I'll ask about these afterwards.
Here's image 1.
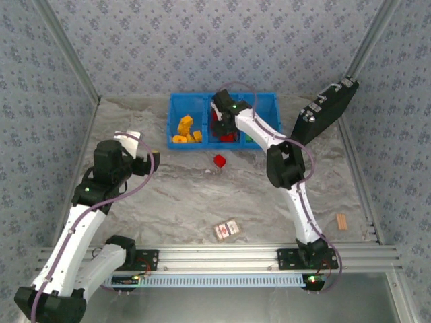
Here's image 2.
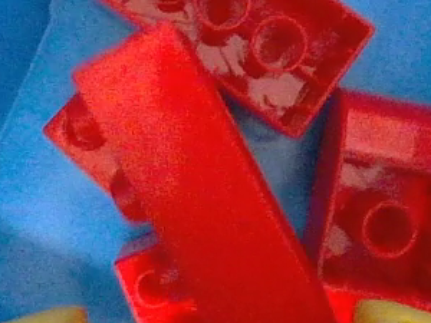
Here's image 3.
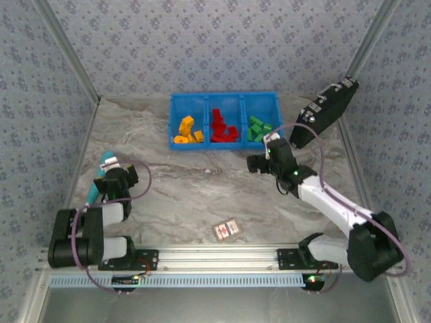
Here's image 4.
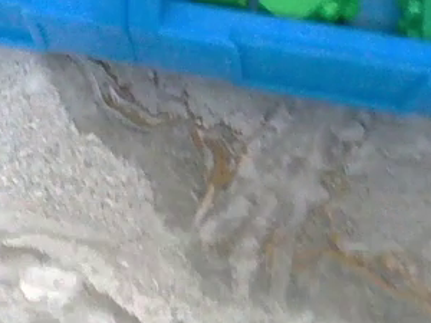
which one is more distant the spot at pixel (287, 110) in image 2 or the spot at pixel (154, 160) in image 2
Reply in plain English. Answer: The spot at pixel (287, 110) in image 2 lies farther out.
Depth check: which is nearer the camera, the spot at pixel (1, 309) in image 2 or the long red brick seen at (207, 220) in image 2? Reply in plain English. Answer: The long red brick seen at (207, 220) in image 2 is nearer.
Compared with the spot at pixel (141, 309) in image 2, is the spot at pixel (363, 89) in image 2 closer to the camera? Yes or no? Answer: no
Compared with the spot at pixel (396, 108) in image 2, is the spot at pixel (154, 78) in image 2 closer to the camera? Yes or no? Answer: yes
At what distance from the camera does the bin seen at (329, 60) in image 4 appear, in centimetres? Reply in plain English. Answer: About 20.3 cm from the camera.
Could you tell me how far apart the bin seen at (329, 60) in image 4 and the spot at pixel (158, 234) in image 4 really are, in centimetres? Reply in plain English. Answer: About 9.9 cm apart.
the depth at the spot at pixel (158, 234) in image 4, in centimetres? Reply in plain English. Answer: The camera is 23.5 cm from the spot at pixel (158, 234) in image 4.
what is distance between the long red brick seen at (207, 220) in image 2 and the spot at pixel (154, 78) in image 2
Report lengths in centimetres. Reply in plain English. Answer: Close to 2.7 cm.
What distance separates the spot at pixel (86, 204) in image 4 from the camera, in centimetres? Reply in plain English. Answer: I'd say 24.0 cm.
